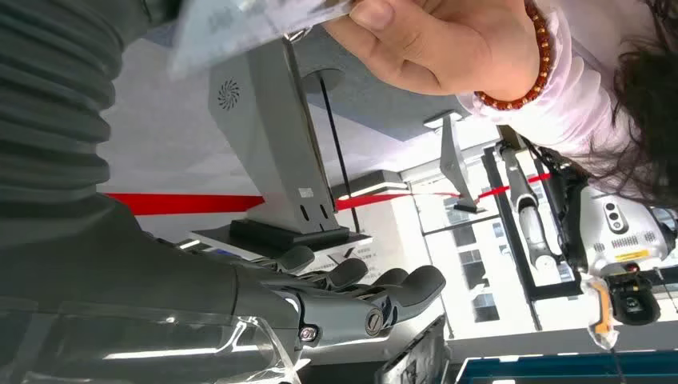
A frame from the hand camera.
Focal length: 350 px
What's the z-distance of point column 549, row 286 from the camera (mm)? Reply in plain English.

The z-distance from the camera to point column 549, row 286 is 4538 mm.

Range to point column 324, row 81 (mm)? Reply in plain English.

Seen from the camera, point column 324, row 81 lies at a depth of 2111 mm.

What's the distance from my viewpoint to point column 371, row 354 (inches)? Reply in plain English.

Point column 371, row 354 sits 184.0 in from the camera.

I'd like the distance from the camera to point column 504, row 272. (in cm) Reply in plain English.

Point column 504, row 272 is at a depth of 486.8 cm.

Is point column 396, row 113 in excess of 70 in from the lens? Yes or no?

yes

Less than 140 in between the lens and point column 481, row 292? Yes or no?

no

